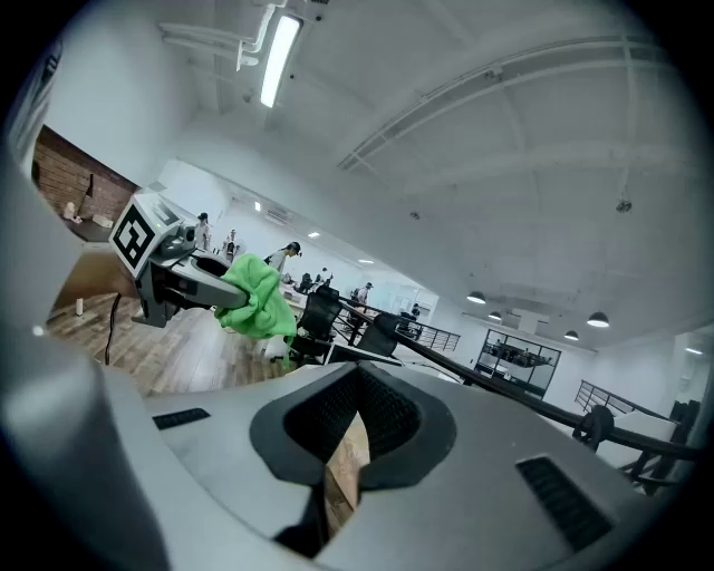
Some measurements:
Distance of the spot at (337,308) relative to the spot at (252,360)?
A: 4.4 ft
B: 3.0 ft
Answer: A
Along the viewing direction, how far away is the spot at (472,235)?
A: 11.6 ft
B: 6.0 ft
Answer: A
Estimate the distance between the camera and the spot at (252,360).
A: 10.7 ft
B: 3.4 ft
C: 6.0 ft
Answer: C
am i right that the spot at (273,175) is further from camera than the spot at (457,319)
A: No
B: Yes
Answer: A
Let me check the distance from the spot at (457,319) to the spot at (445,205).
A: 1.4 ft
B: 14.9 ft
C: 6.8 ft
D: 3.1 ft
Answer: B
